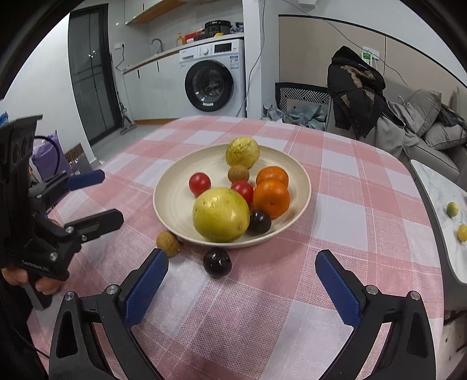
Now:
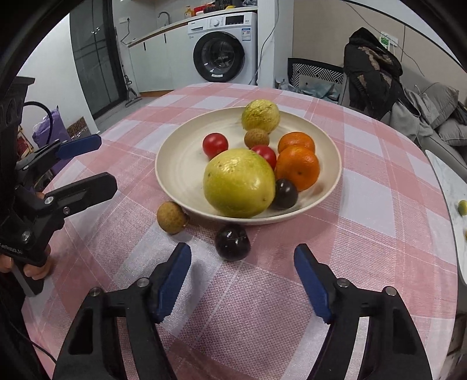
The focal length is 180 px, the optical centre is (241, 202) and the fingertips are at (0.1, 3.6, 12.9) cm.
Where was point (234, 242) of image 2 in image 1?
[218, 262]
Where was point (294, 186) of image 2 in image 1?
[267, 214]
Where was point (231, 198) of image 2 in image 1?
[213, 228]
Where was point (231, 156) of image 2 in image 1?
[212, 195]
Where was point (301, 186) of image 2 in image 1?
[273, 214]
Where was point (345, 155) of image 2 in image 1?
[320, 181]
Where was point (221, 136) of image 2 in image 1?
[205, 175]
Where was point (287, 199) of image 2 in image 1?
[261, 226]
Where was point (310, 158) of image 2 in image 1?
[279, 190]
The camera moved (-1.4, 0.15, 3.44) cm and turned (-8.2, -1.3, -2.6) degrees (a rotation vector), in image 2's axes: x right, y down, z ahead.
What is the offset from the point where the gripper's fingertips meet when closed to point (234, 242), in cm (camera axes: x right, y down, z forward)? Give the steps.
In image 1: (218, 262)
Lens distortion: too large to triangulate
Depth by eye ≈ 12.0 cm
Right of the camera = (x − centre x) × depth / focal length = (234 − 241) × 12.0 / 180 = -0.5 cm
Down from the camera = (y − centre y) × depth / focal length = (242 − 202) × 12.0 / 180 = 2.7 cm
Offset = (right, down, depth) − fingertips = (-0.5, 2.7, 12.0) − (0.1, 3.6, 12.9) = (-0.6, -0.9, -0.9) cm
If I closed now, would that point be between the fingertips? maybe
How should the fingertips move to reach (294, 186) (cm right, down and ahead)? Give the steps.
In image 1: (267, 214)
Lens distortion: small
With the camera's turn undone = (267, 214) rotated by (8.2, 1.3, 2.6) degrees = (271, 189)
Shift in x = 271 − 294 = -23 px
Pixels from centre = 271 − 241 = 30 px
Depth = (focal length × move right − pixels from centre × move ahead) / shift = (180 × (-1.4) − 30 × 3.44) / (-23) = (-252 − 103.2) / (-23) = -355.2 / (-23) = 15.4 cm
Right of the camera ≈ 4.7 cm
Down from the camera ≈ -1.4 cm
Offset = (right, down, depth) − fingertips = (4.7, -1.4, 15.4) − (0.1, 3.6, 12.9) = (4.6, -5.0, 2.5) cm
If I closed now, would that point be between the fingertips? no
